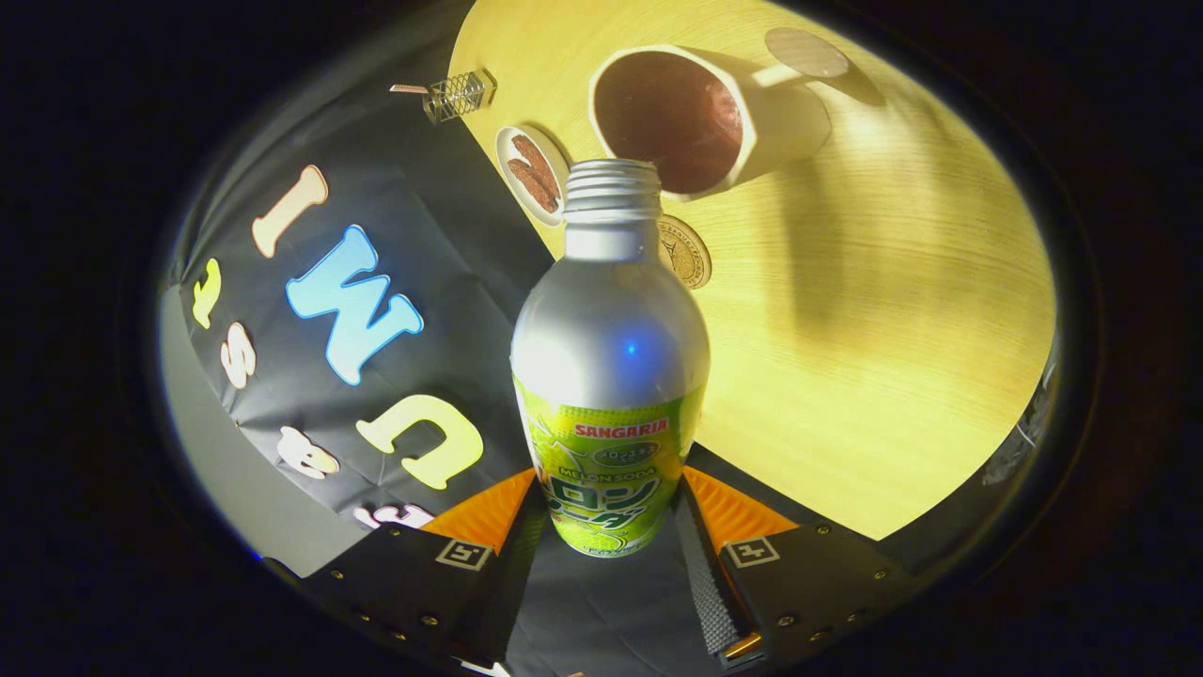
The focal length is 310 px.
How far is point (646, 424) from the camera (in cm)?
8.3
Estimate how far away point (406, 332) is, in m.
0.614
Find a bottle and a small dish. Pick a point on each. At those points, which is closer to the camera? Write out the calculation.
Bottle: at (612, 344), depth ≈ 7.4 cm
Small dish: at (507, 151), depth ≈ 38.0 cm
Comparison: 7.4 < 38.0
Closer: bottle
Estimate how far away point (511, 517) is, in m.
0.097
